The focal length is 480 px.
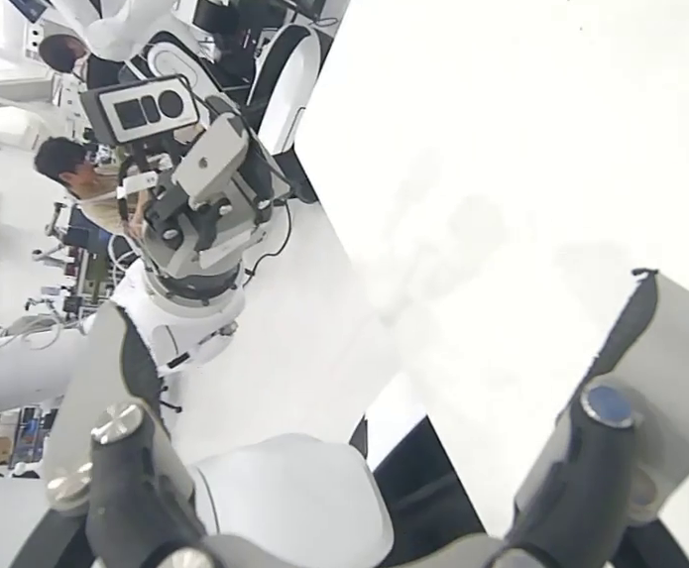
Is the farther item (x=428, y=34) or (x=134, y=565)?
(x=428, y=34)

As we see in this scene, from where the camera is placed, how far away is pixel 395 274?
41.0cm

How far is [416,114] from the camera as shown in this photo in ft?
1.366

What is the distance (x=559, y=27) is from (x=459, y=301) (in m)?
0.199

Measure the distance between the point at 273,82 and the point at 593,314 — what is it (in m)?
1.749

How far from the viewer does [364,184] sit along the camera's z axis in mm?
481

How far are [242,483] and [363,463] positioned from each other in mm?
170

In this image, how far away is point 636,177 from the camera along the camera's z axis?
0.773ft

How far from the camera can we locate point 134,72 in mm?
1699

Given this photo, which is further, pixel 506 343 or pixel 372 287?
pixel 372 287

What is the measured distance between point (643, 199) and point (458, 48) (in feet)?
0.732

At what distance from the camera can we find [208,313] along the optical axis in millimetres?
369

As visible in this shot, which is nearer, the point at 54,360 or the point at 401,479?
the point at 54,360

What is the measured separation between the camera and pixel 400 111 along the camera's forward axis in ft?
1.449

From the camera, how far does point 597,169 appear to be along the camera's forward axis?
25.7cm

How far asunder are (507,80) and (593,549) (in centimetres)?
34.0

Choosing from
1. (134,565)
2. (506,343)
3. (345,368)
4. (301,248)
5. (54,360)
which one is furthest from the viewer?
(301,248)

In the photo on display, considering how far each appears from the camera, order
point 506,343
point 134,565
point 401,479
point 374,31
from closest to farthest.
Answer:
point 134,565
point 506,343
point 374,31
point 401,479

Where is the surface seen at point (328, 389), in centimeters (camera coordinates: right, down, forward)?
(-4.5, 44.0, 188.5)

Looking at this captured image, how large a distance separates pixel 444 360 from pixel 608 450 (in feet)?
0.912

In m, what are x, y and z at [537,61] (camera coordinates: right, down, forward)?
(0.137, -0.155, 0.304)

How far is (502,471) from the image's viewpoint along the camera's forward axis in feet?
0.924

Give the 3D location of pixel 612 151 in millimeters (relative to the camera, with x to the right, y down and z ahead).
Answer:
(157, -77, 250)
